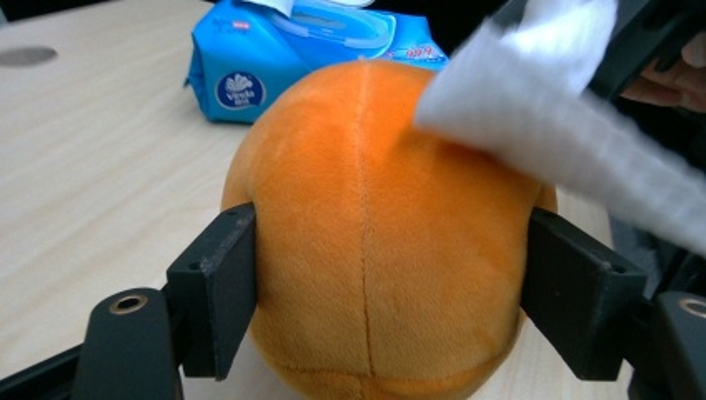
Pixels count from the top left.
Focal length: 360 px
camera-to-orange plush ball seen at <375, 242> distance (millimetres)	73
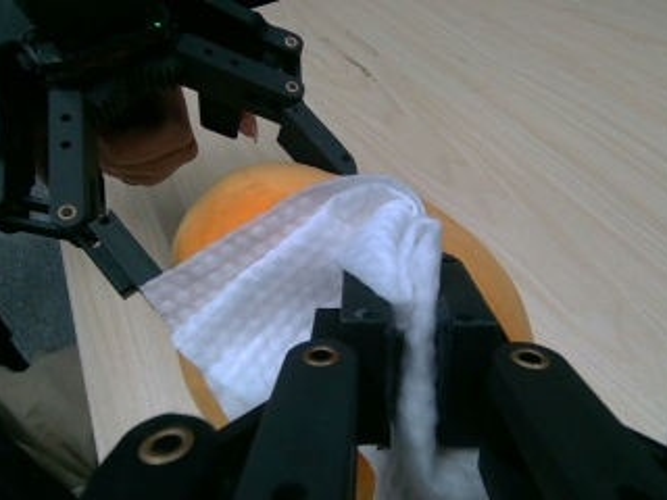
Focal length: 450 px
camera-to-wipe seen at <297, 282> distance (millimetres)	104
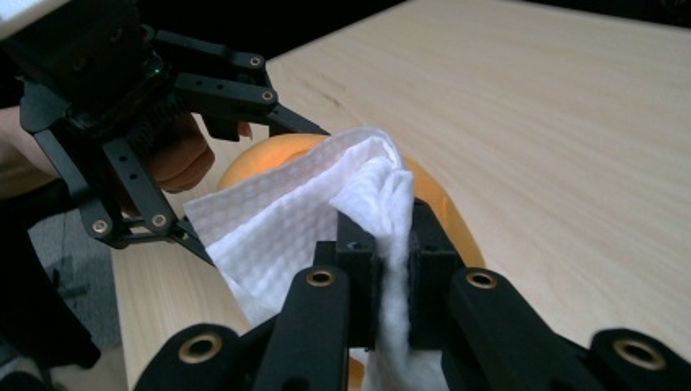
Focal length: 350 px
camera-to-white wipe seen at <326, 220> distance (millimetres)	115
